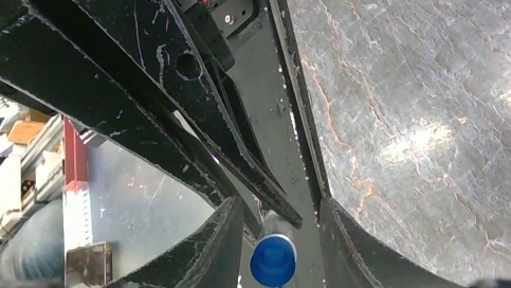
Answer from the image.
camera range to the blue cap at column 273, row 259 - 12 cm
